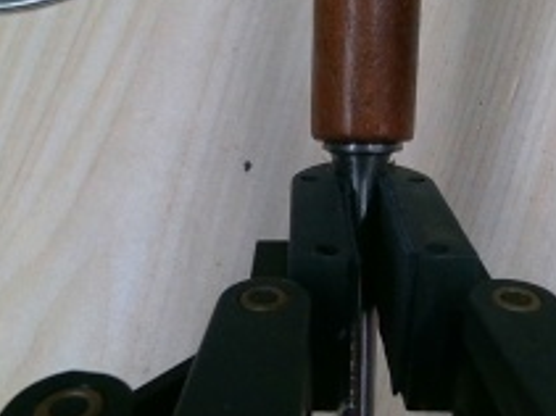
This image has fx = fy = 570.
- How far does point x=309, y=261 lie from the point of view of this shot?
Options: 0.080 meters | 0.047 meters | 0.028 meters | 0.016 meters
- 0.080 meters
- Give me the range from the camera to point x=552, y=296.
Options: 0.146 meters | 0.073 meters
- 0.073 meters
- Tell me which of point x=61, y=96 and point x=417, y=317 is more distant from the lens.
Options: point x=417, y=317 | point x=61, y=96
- point x=61, y=96
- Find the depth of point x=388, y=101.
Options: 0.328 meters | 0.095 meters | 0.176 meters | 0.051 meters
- 0.095 meters
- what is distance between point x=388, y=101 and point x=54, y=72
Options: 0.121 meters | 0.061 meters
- 0.121 meters
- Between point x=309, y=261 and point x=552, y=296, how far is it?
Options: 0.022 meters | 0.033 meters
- 0.033 meters
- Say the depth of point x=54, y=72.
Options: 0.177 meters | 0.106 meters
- 0.177 meters
